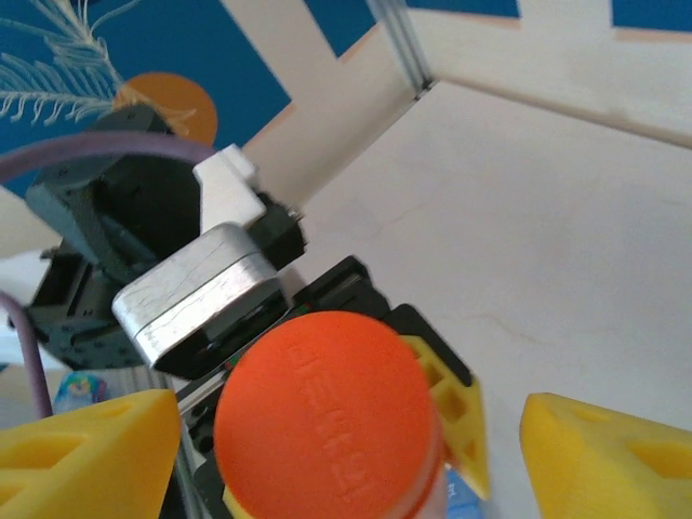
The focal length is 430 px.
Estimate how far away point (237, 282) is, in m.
0.115
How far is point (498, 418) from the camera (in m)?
0.416
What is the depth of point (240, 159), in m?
0.142
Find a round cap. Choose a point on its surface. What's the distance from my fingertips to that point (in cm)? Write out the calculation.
Where the fingertips would meet: pixel (350, 411), depth ≈ 9.4 cm
Round cap: pixel (328, 429), depth ≈ 8.8 cm
Forward = object depth - fingertip depth = 8.8 - 9.4 = -0.6 cm
Right of the fingertips ≈ -0.5 cm
Down from the fingertips ≈ 0.2 cm
Total distance = sqrt(forward^2 + right^2 + down^2) = sqrt((-0.6)^2 + (-0.5)^2 + 0.2^2) = 0.8 cm
